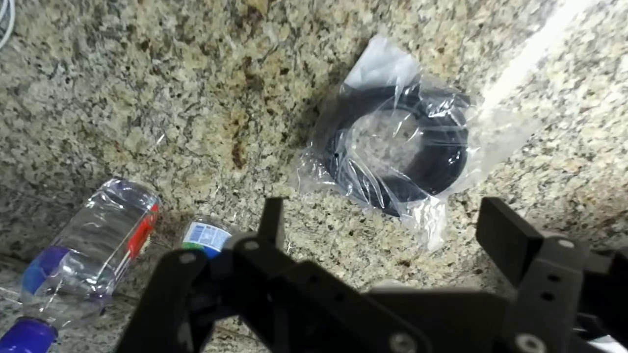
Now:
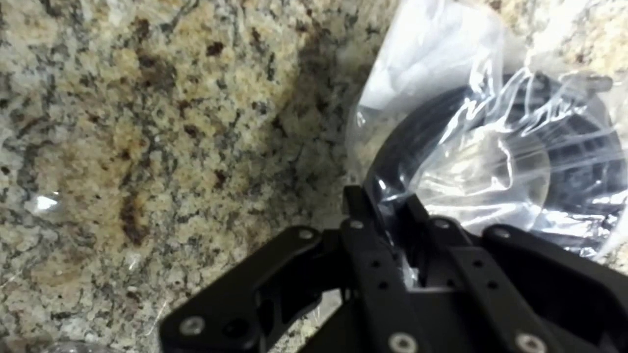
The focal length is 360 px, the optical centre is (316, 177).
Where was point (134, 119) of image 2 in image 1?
[242, 105]
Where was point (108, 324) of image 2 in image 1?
[222, 208]
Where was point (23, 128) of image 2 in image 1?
[188, 107]
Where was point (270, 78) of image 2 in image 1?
[312, 86]
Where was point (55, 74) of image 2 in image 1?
[204, 82]
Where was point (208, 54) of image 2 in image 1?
[280, 73]
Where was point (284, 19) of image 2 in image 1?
[321, 56]
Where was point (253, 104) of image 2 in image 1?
[303, 99]
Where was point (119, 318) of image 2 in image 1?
[228, 206]
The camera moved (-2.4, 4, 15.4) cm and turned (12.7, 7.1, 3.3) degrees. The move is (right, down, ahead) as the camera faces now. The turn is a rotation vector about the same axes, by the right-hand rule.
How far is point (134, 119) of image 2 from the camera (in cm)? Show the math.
Match in image 1: (242, 105)
Lens distortion: small
With the camera's turn undone = (242, 105) rotated by (-12.7, -7.1, -3.3) degrees = (194, 190)
Disparity in y = 190 - 119 = 71 px
Pixels from centre = 190 - 177 = 13 px
Depth = (focal length * move down - pixels from centre * move ahead) / disparity = (360 * 4 - 13 * 15.4) / 71 = (1440 - 200.2) / 71 = 1239.8 / 71 = 17.5 cm
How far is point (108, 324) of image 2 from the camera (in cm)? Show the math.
Match in image 1: (222, 208)
Lens distortion: small
With the camera's turn undone = (222, 208) rotated by (-12.7, -7.1, -3.3) degrees = (171, 302)
Disparity in x = 171 - 108 = 63 px
Pixels from centre = 171 - 316 = -145 px
Depth = (focal length * move right - pixels from centre * move ahead) / disparity = (360 * (-2.4) - (-145) * 15.4) / 63 = (-864 - (-2233)) / 63 = 1369 / 63 = 21.7 cm
